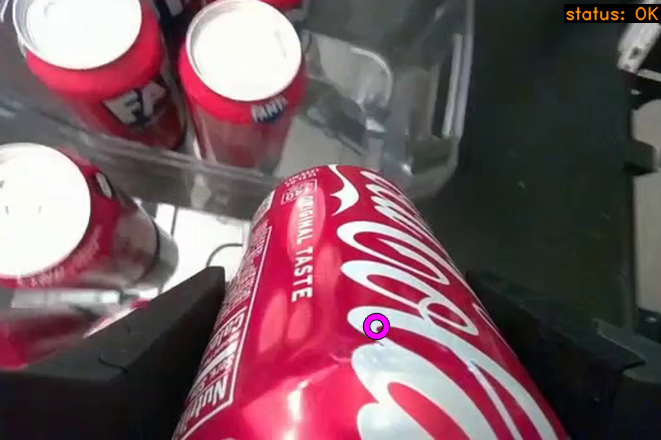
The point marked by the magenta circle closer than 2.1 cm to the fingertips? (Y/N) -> N
